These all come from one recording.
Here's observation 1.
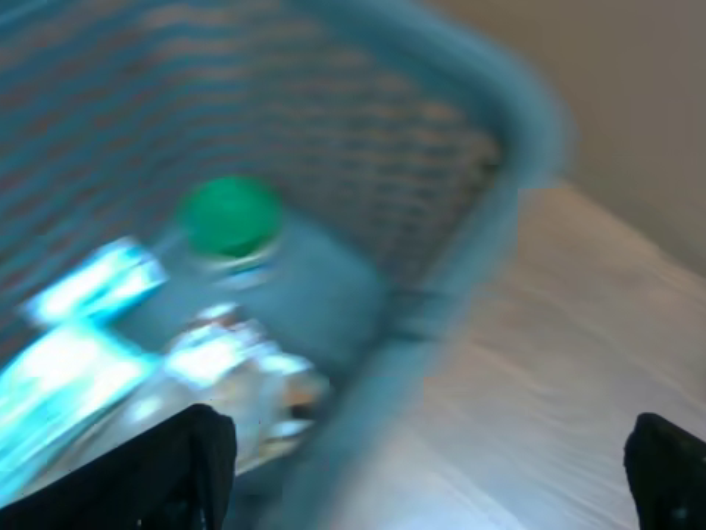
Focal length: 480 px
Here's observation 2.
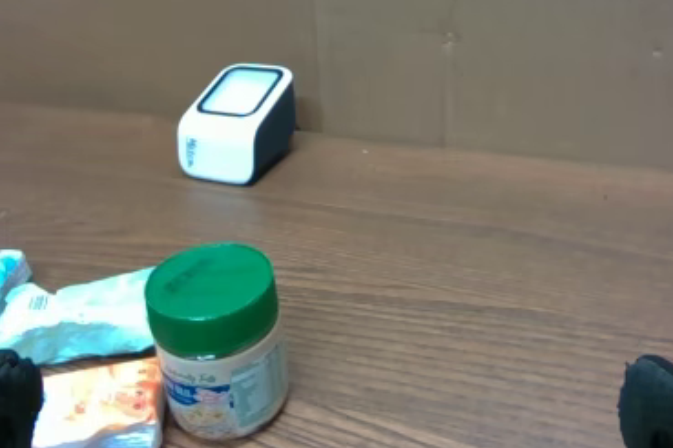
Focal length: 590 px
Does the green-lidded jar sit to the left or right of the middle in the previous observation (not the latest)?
Left
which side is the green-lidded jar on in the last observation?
Left
